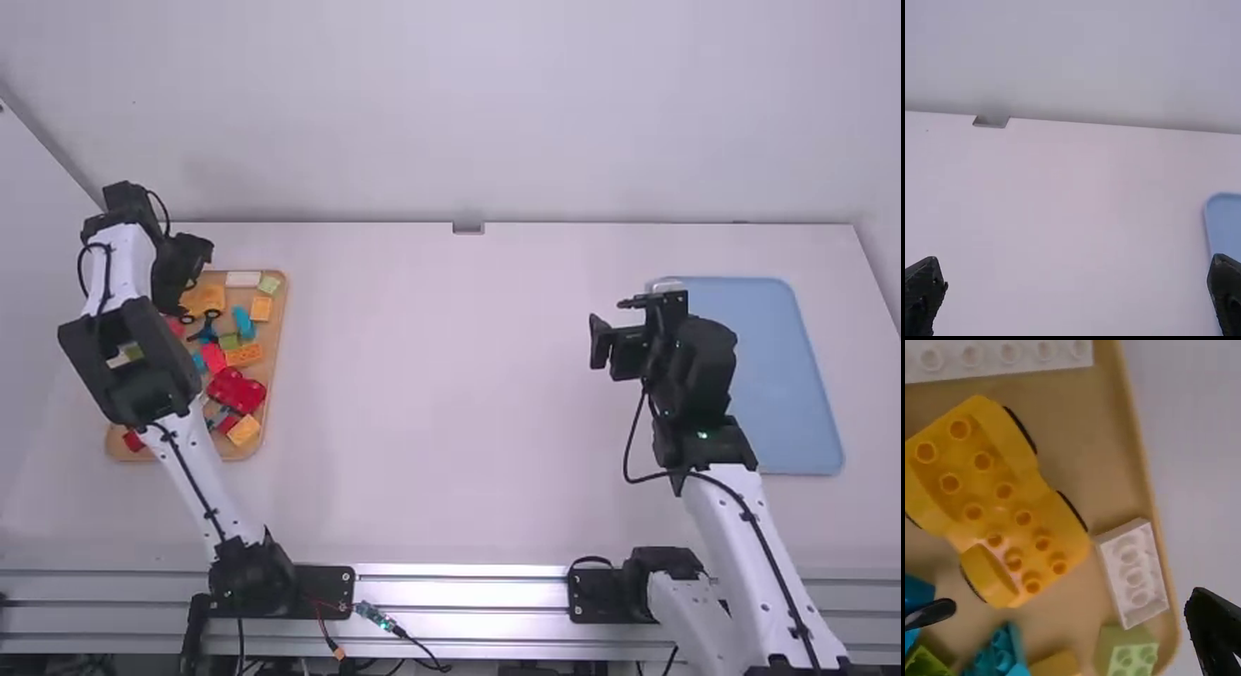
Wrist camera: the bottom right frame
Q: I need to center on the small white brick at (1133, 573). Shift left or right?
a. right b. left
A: a.
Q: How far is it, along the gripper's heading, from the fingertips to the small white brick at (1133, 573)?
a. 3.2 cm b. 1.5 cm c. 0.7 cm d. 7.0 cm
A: d.
